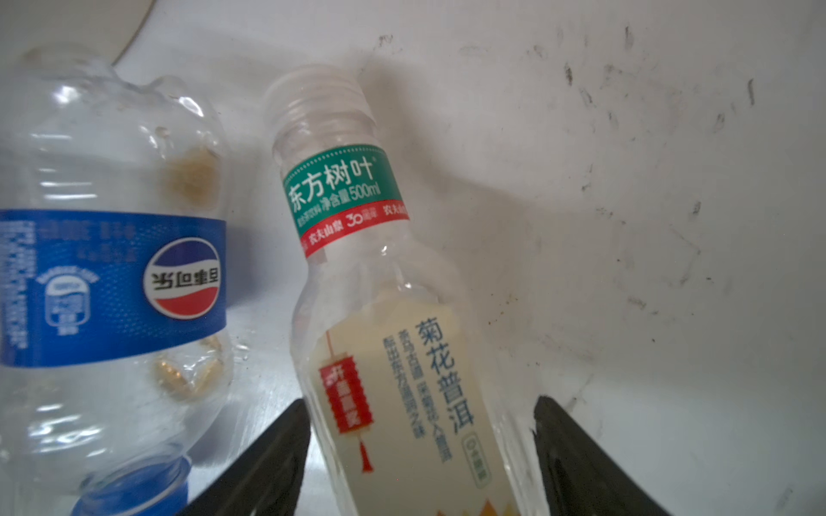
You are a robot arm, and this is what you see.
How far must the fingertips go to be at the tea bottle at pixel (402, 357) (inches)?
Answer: 1.3
